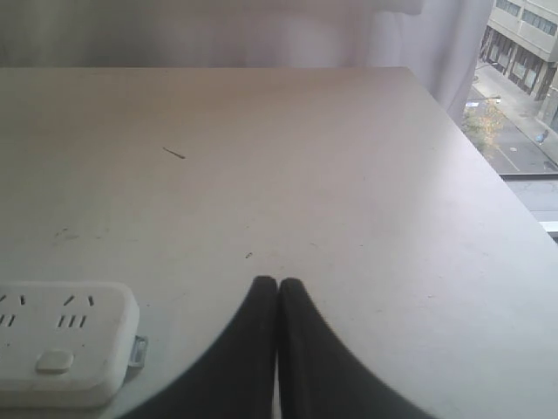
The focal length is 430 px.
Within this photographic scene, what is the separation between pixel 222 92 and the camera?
62.1 centimetres

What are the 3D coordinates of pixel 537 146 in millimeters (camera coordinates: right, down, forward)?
(1309, -227, 2189)

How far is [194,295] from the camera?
1.012 ft

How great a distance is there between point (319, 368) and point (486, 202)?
0.39m

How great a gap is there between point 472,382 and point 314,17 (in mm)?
621

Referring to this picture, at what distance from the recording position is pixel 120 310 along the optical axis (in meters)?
0.27

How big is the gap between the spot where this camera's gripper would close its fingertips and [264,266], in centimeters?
21.5

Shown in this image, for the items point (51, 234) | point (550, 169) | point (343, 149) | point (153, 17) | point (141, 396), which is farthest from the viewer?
point (550, 169)

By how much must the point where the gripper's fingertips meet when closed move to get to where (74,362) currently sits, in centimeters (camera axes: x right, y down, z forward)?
(-10.7, 5.9, 11.0)

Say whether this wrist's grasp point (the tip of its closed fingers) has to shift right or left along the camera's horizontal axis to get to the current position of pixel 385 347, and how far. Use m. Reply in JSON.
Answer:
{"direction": "right", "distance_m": 0.070}

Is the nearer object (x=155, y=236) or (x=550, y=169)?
(x=155, y=236)

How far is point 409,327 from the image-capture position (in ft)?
0.95

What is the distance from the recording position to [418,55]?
795 millimetres

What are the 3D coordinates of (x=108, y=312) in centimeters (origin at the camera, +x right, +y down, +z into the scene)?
(-10.2, 7.3, 26.2)

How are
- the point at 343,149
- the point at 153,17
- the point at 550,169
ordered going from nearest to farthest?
the point at 343,149, the point at 153,17, the point at 550,169

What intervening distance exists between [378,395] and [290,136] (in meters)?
0.46

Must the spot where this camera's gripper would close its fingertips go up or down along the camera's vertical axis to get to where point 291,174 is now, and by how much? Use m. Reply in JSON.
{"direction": "up", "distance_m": 0.050}

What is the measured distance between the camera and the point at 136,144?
0.49m

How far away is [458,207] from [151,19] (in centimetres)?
55.2

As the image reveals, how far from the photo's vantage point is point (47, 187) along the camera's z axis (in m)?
0.42

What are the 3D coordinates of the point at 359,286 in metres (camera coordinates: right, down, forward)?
(0.060, 0.071, 0.320)

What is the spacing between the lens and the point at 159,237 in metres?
0.36

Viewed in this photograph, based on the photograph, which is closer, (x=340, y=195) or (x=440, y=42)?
(x=340, y=195)

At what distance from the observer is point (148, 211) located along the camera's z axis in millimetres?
388

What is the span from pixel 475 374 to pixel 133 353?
0.688ft

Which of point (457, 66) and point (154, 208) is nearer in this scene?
point (154, 208)

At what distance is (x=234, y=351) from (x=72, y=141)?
47.7cm
